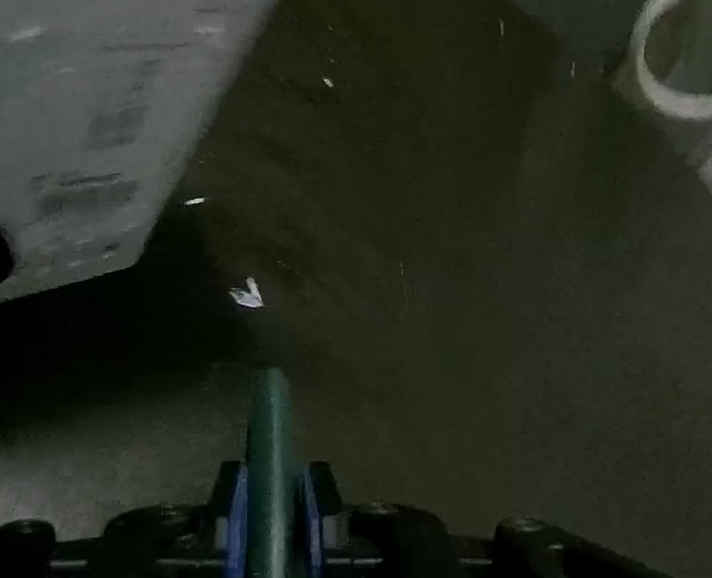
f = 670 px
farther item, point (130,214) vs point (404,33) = point (404,33)
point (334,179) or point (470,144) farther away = point (470,144)
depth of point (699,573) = 0.260 metres
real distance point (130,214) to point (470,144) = 0.235 metres
